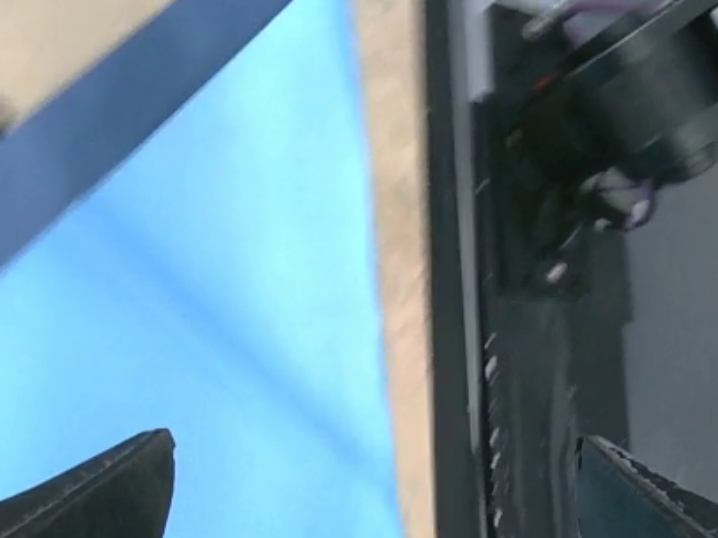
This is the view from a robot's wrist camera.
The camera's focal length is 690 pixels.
Depth reading at the point at (x=361, y=273)? (in meters) Return JSON. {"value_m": 0.394}
the depth at the point at (x=129, y=259)? (in meters) Return JSON. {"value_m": 0.340}
Give me the range from the camera to the point at (x=386, y=331). (in meters) Return JSON. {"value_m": 0.392}
Order the point at (x=87, y=508) and the point at (x=519, y=266) by distance to the camera: which is closest? Return JSON. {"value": "point at (x=87, y=508)"}
Could you estimate how far the point at (x=474, y=507) is from the camera? (in meters) Return JSON. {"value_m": 0.393}
distance camera the point at (x=476, y=298)
(in meters) Return JSON. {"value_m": 0.425}
